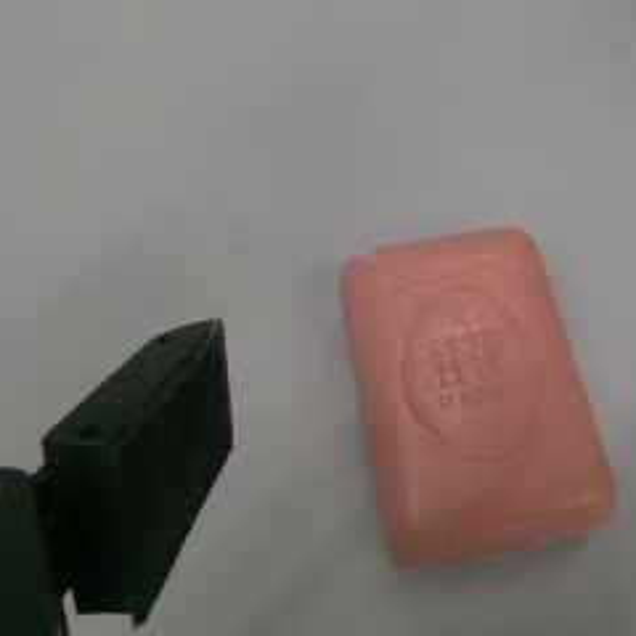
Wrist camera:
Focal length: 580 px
How long is the pink soap bar @ (494, 475) please?
75 millimetres

i need the depth for the pink soap bar @ (494, 475)
125 millimetres

I'm wondering whether the pink soap bar @ (494, 475) is less wide than 30 millimetres. (Y/N)
N

